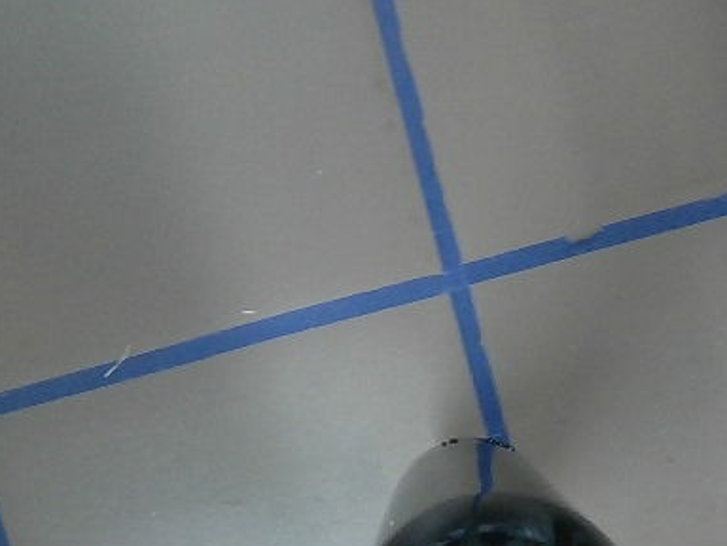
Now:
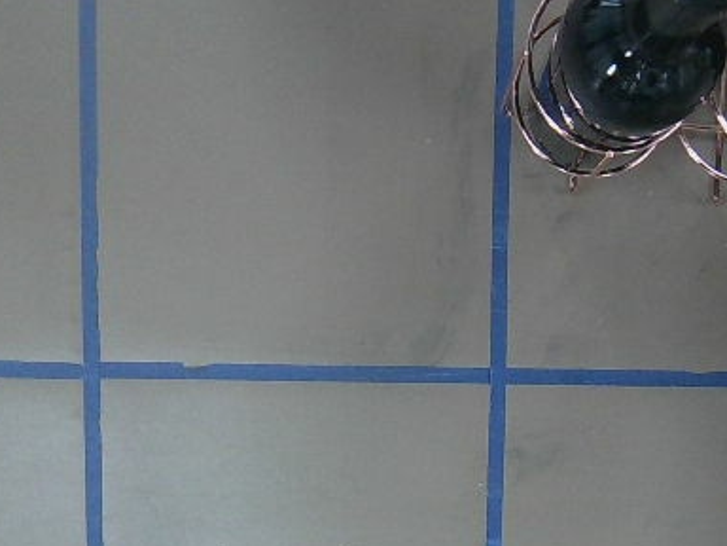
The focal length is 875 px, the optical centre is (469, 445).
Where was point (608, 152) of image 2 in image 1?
out of view
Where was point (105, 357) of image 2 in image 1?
[467, 256]
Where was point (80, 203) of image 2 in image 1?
[390, 67]
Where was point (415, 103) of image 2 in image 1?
out of view
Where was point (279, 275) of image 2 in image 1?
[661, 88]
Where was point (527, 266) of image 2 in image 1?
out of view
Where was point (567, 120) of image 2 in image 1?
out of view
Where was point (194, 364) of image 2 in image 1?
[581, 234]
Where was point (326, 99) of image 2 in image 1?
out of view
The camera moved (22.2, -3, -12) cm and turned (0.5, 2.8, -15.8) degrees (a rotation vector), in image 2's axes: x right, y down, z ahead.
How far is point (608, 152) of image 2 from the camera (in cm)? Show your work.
Same point in image 1: out of view, so can't triangulate
Depth by eye ~ 41.6 cm
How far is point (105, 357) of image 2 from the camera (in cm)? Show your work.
Same point in image 1: (467, 256)
Lens distortion: small
With the camera's turn undone = (467, 256) rotated by (-0.5, -2.8, 15.8) degrees = (475, 265)
Shift in x = 475 - 105 = 370 px
Pixels from centre = 475 - 469 = 6 px
Depth = (focal length * move right - pixels from centre * move ahead) / shift = (875 * 22.2 - 6 * (-12)) / 370 = (19425 - (-72)) / 370 = 19497 / 370 = 52.7 cm
